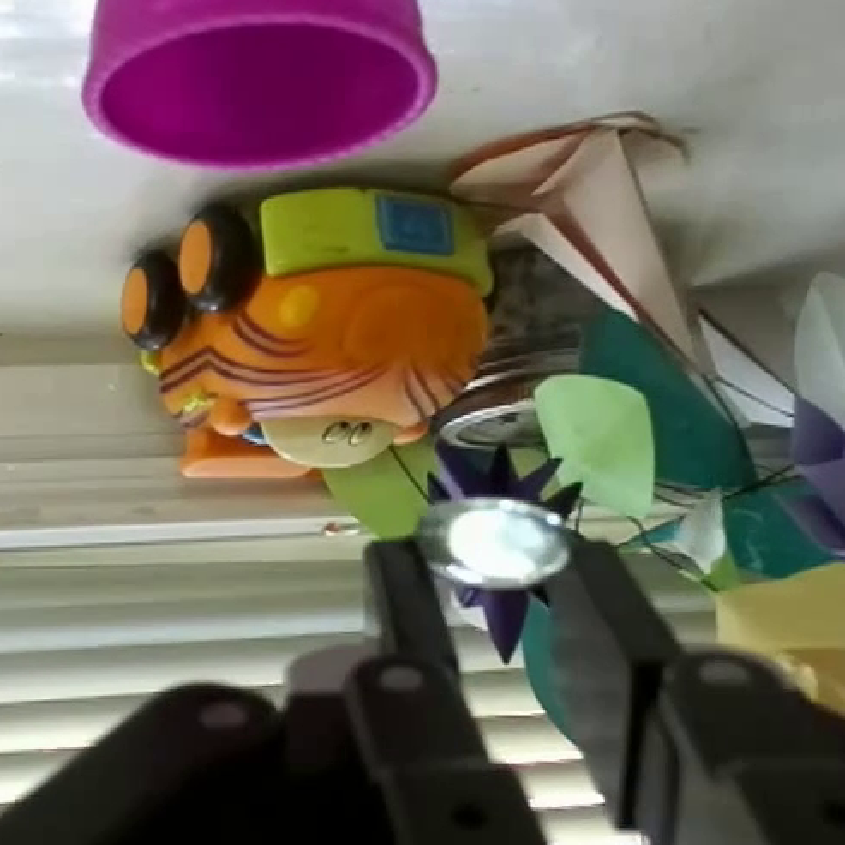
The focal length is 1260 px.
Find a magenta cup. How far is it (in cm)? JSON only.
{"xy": [257, 67], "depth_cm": 23.1}
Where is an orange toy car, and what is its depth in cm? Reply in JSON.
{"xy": [304, 324], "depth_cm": 33.2}
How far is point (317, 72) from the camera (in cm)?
22.9
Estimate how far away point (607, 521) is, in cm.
34.0
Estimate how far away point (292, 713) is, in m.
0.130
